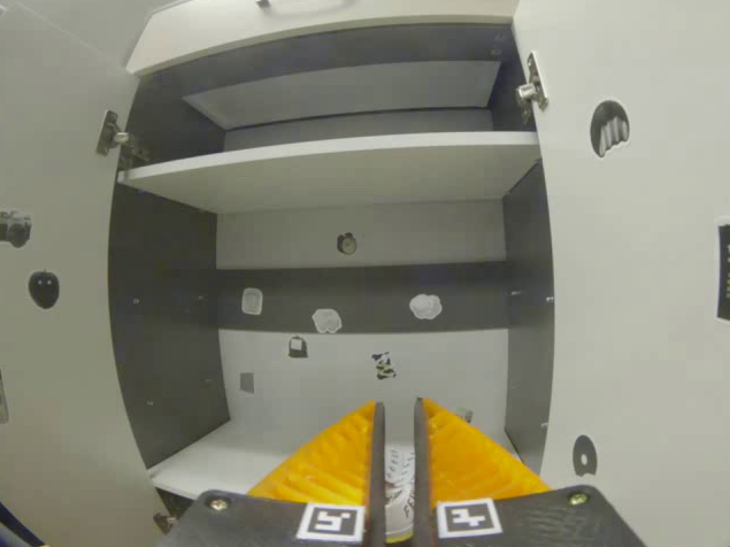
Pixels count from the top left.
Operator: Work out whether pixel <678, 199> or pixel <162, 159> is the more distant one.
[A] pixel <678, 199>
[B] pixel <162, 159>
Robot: [B] pixel <162, 159>
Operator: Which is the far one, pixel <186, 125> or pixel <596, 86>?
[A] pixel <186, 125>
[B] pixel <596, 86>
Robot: [A] pixel <186, 125>
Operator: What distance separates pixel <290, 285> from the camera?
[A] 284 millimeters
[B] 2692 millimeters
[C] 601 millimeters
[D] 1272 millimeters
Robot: [C] 601 millimeters
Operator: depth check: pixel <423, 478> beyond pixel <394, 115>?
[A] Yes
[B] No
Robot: [B] No
